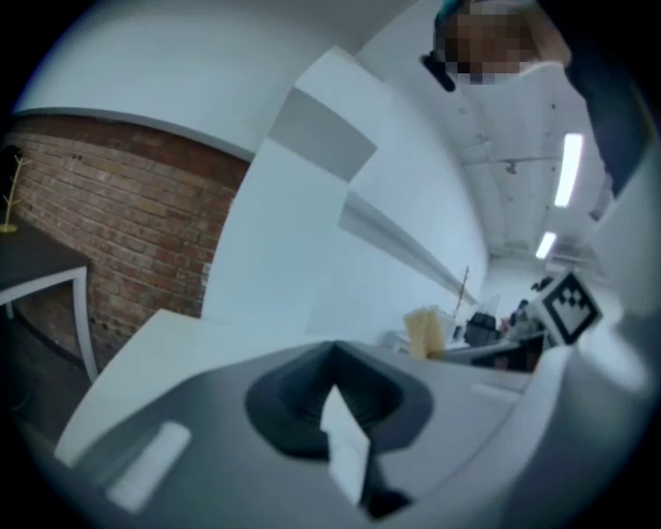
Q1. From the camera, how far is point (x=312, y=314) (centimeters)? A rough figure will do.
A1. Somewhere near 85 centimeters.

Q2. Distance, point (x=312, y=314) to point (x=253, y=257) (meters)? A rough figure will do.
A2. 0.49 meters or so.

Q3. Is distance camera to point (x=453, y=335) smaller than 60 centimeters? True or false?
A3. false

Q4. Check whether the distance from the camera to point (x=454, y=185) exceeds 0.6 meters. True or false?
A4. true

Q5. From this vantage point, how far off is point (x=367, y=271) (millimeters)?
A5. 1018 millimeters from the camera.

